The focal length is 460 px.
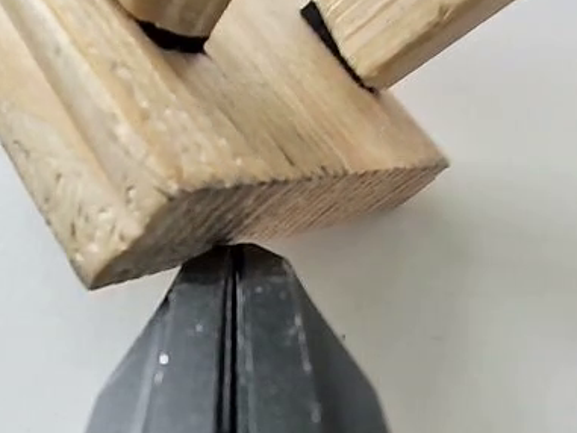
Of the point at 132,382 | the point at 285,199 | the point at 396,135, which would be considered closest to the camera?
the point at 132,382

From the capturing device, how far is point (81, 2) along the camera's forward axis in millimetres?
75

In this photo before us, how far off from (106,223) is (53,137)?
0.017 m

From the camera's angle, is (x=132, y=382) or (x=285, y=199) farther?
(x=285, y=199)

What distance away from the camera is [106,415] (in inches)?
2.28

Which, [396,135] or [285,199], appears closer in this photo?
[285,199]

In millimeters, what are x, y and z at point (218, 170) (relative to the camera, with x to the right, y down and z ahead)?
(-11, -7, 69)

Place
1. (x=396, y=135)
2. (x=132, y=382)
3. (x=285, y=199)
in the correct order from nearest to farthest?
(x=132, y=382), (x=285, y=199), (x=396, y=135)

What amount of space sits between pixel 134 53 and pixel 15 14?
21 millimetres

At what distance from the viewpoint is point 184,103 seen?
0.075 m

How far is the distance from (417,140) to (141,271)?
9.7cm

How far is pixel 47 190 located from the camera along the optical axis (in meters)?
0.071

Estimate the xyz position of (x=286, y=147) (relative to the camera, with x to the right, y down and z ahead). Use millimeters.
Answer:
(0, -13, 85)

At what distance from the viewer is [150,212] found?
0.209 feet

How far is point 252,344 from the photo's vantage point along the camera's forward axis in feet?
0.207

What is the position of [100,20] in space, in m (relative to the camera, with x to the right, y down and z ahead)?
(-0.031, -0.033, 0.075)

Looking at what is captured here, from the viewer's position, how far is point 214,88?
0.082 m

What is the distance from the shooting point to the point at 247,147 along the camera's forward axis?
0.253 ft

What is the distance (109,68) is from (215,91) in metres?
0.019

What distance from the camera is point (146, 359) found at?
6.2cm

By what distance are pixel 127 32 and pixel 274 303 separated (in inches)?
2.03

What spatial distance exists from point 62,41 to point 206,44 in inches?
1.15
